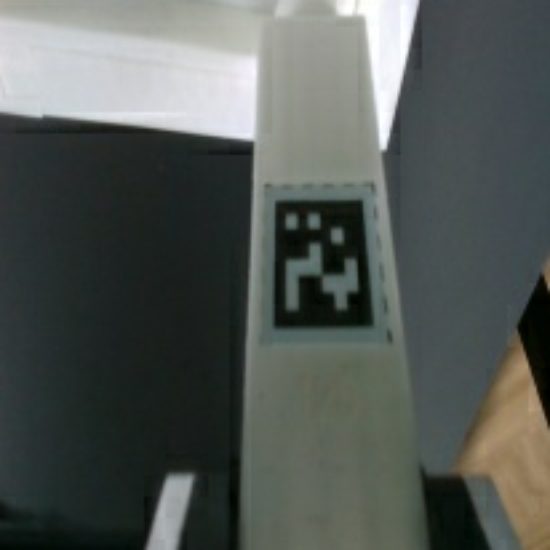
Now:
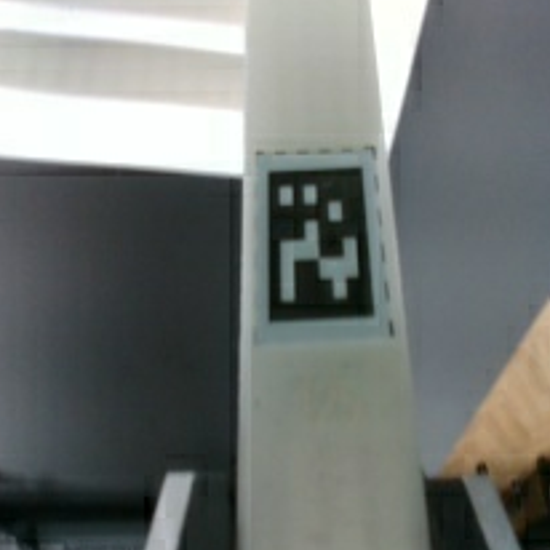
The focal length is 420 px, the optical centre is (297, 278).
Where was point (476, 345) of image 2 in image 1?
[463, 365]
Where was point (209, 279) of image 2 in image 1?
[227, 283]
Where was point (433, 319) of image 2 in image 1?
[424, 334]
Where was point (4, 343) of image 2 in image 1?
[33, 347]
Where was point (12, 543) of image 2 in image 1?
out of view
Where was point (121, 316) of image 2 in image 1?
[145, 321]
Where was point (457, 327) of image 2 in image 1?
[446, 343]
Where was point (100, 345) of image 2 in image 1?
[122, 353]
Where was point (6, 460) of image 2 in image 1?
[16, 490]
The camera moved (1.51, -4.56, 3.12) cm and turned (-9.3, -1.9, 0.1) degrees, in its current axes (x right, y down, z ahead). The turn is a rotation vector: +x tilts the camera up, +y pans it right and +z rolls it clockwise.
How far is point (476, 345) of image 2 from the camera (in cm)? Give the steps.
Match in image 1: (463, 365)
Lens distortion: small, but non-square pixels can throw off triangulation
Depth by eye ~ 32.2 cm
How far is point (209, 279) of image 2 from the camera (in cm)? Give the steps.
Match in image 1: (227, 283)
Lens distortion: small
With the camera's turn undone = (227, 283) rotated by (9.3, 1.9, -0.1) degrees = (241, 215)
Parallax in y = 215 - 279 = -64 px
Pixels from centre = 215 - 278 = -63 px
Depth = (focal length * move down - pixels from centre * move ahead) / parallax = (420 * (-4.56) - (-63) * 3.12) / (-64) = (-1915.2 - (-196.56)) / (-64) = -1718.64 / (-64) = 26.9 cm
